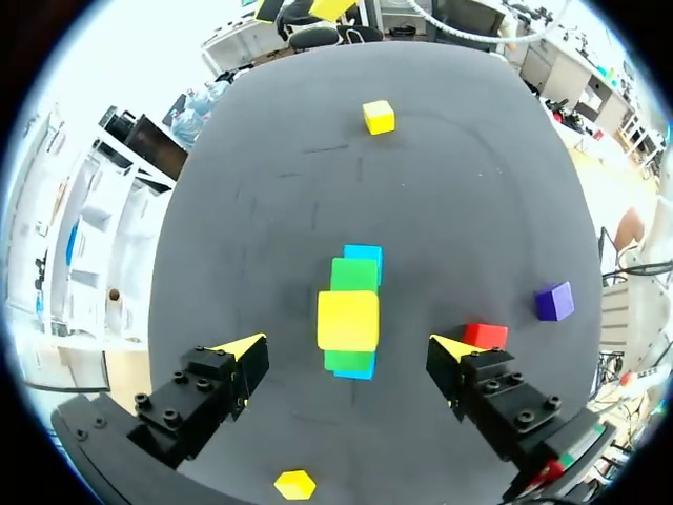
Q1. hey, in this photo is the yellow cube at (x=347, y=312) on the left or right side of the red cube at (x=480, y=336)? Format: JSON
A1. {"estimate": "left"}

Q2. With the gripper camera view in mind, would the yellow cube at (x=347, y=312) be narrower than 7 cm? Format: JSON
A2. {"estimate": true}

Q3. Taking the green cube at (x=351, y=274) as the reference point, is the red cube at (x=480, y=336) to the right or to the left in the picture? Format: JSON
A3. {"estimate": "right"}

